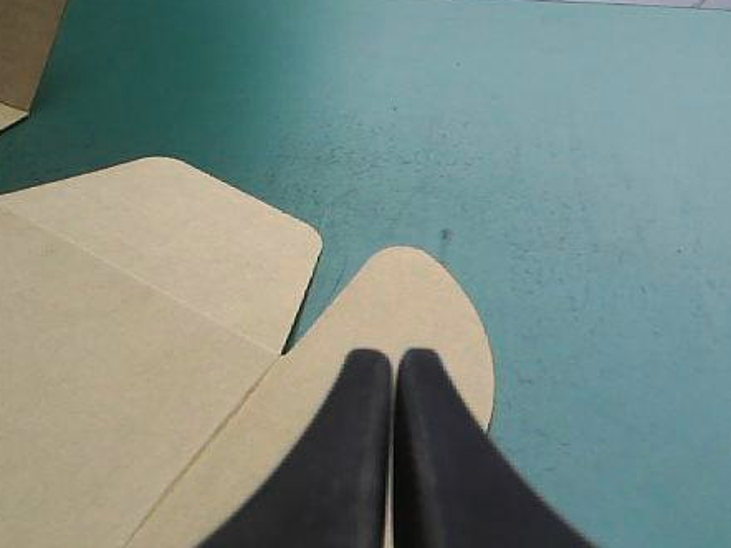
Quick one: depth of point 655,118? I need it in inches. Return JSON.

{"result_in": 22.4}

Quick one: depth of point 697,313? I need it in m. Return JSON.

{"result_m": 0.422}

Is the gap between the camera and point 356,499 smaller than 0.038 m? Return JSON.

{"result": false}

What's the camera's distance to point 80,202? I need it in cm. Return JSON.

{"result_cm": 47.2}

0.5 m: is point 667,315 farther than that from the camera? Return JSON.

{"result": false}

